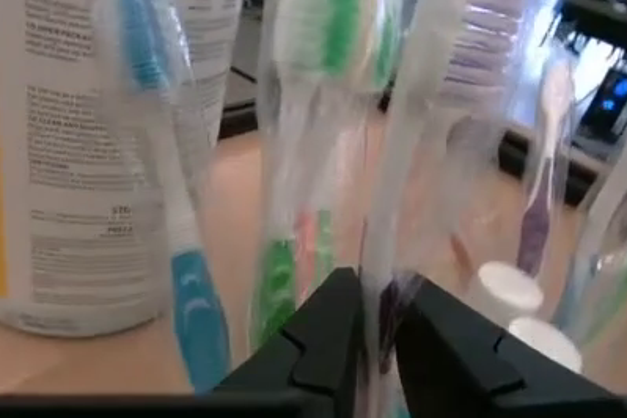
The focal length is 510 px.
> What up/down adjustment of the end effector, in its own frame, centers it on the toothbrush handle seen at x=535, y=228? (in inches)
Down: 1.3 inches.
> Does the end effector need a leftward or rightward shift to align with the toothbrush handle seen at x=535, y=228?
Right.
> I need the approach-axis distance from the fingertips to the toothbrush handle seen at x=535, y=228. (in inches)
4.2 inches.
